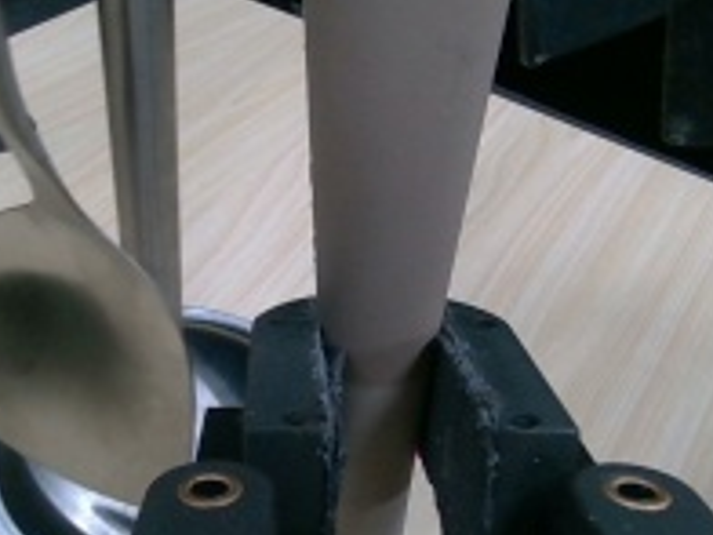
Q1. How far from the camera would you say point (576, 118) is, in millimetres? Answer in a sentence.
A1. Point (576, 118) is at a depth of 1539mm.

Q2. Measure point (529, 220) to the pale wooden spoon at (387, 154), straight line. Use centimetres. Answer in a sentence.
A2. The Euclidean distance from point (529, 220) to the pale wooden spoon at (387, 154) measures 40.0cm.

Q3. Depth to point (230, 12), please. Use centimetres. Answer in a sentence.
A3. The distance between the lens and point (230, 12) is 60.7cm.

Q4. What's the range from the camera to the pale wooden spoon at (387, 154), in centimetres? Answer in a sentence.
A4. The camera is separated from the pale wooden spoon at (387, 154) by 7.2cm.

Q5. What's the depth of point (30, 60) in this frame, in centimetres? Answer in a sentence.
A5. From where the picture was taken, point (30, 60) is about 52.7cm away.

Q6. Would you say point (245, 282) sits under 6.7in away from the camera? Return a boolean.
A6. false

